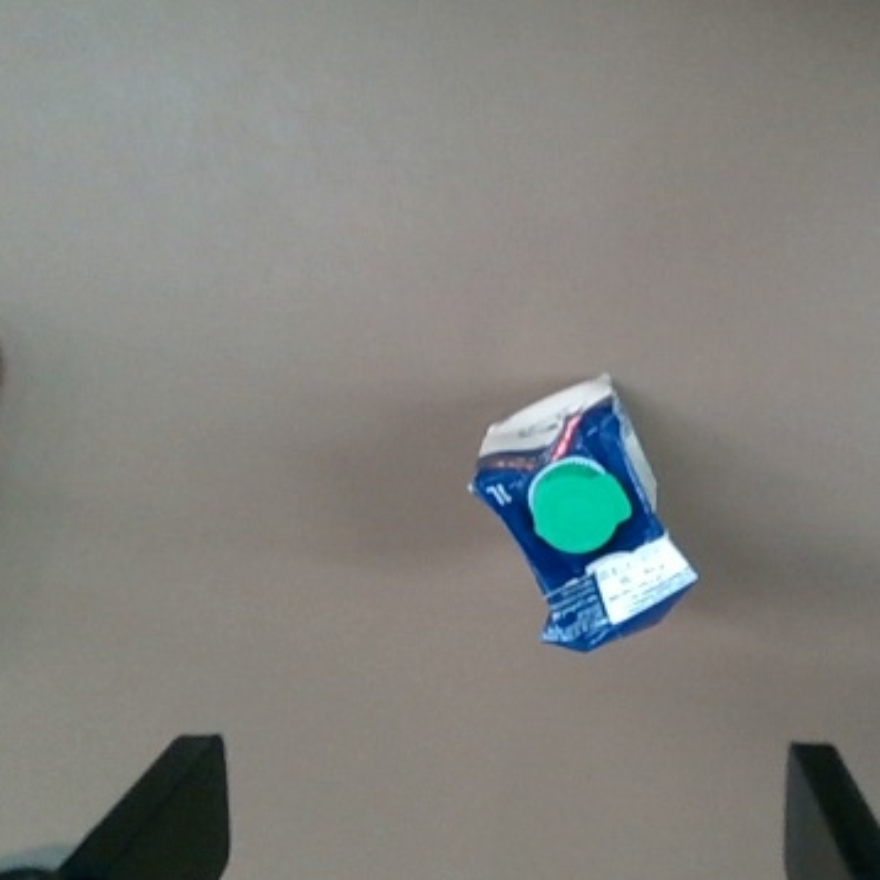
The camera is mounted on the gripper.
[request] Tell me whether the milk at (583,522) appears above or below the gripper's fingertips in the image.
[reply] In the image, the milk at (583,522) is above the gripper's fingertips.
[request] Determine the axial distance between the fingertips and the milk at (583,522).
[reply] To be level with the milk at (583,522), the gripper must still advance 18.3 cm.
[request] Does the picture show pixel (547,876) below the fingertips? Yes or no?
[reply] Yes.
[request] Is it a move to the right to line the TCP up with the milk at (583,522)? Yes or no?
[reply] yes
